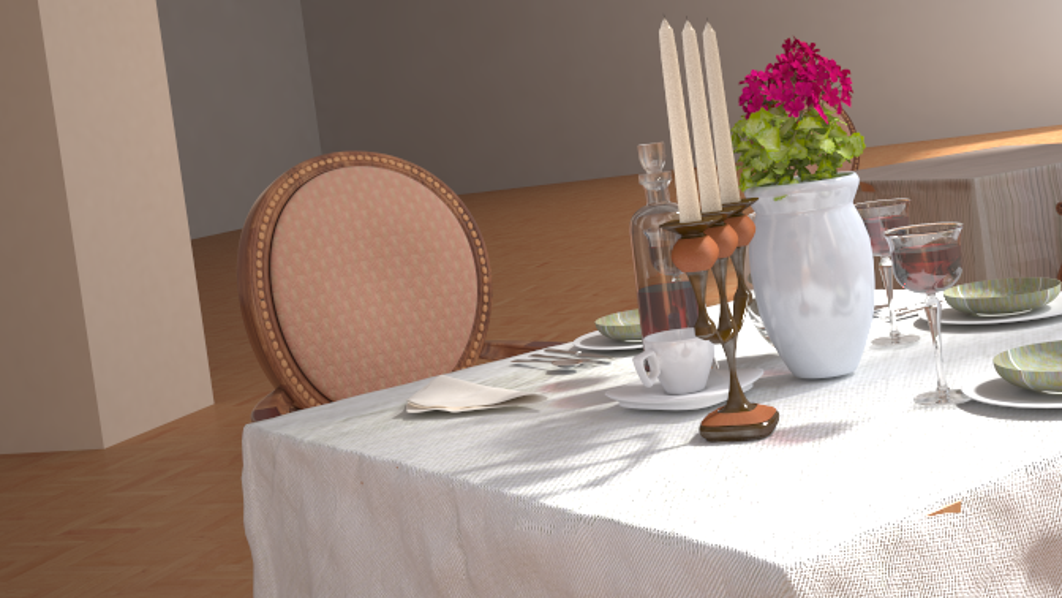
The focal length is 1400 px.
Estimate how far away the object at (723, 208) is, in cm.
108.1
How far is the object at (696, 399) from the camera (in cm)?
122.3
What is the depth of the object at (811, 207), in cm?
124.6
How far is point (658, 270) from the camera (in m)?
1.283
